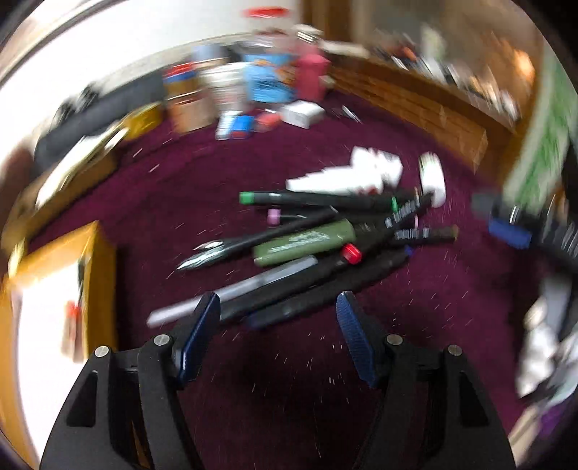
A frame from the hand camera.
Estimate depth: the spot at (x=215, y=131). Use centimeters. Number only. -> 35.4
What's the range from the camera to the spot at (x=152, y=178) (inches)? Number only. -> 10.9
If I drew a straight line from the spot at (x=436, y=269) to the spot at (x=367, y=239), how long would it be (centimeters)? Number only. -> 8.6
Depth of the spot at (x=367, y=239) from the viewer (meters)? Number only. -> 0.163
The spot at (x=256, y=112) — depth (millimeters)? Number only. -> 384
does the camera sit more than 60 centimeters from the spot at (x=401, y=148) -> No
